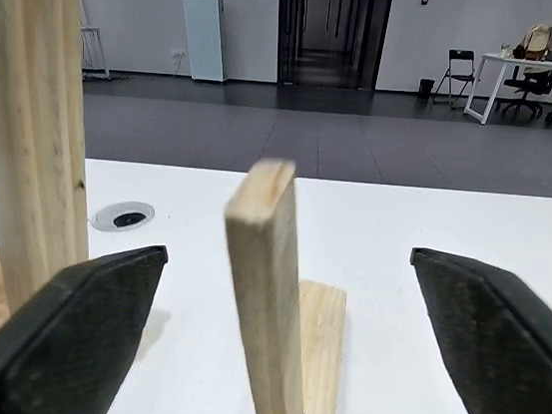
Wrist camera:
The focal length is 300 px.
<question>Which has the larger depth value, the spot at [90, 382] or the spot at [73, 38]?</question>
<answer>the spot at [73, 38]</answer>
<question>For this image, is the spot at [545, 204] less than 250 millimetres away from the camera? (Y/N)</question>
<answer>N</answer>
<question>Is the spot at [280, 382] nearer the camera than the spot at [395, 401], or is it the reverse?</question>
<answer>the spot at [280, 382]</answer>
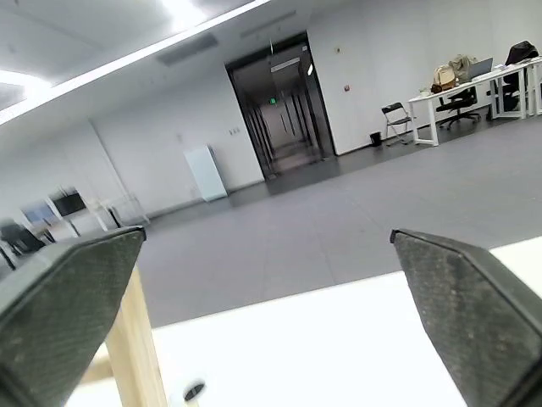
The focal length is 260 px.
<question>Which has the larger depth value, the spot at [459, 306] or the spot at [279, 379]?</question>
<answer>the spot at [279, 379]</answer>
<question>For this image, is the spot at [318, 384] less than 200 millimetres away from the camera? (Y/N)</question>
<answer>N</answer>
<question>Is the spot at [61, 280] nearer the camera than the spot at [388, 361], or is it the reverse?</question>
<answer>the spot at [61, 280]</answer>
